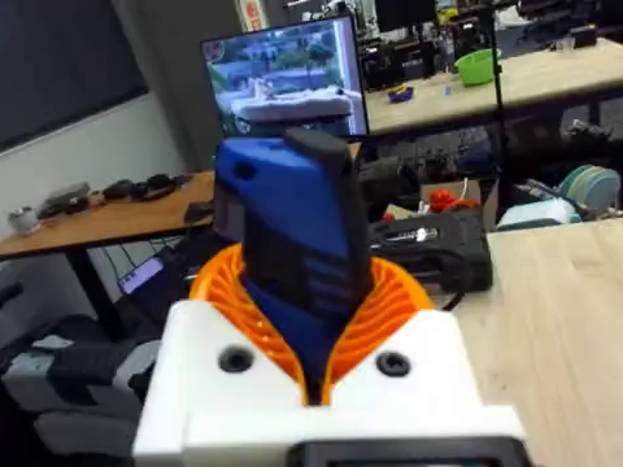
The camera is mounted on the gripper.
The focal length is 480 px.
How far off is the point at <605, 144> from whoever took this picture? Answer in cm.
Close to 209.0 cm.
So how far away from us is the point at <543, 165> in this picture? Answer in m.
The depth is 2.212 m.
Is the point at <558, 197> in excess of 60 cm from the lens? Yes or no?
Yes
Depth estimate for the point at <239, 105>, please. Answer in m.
Roughly 1.723 m.
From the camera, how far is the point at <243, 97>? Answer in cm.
Estimated at 169.7 cm.
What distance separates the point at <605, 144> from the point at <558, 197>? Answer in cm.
Looks like 136.2 cm.
